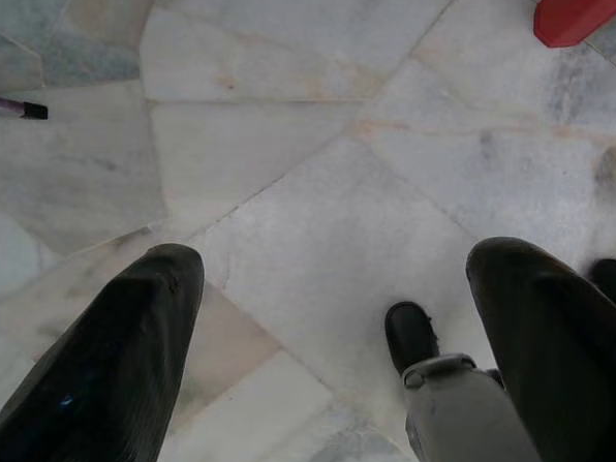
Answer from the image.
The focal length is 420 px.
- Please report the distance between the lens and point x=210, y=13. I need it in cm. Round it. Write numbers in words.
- sixty-seven centimetres
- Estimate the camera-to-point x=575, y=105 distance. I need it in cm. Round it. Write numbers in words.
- sixty-two centimetres
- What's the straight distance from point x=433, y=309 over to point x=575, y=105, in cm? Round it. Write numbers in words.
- thirty-six centimetres
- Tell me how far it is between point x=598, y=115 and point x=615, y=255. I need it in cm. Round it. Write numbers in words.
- twenty-one centimetres
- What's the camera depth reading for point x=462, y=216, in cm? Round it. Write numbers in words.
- sixty-three centimetres
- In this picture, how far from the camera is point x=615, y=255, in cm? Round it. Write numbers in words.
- sixty-one centimetres
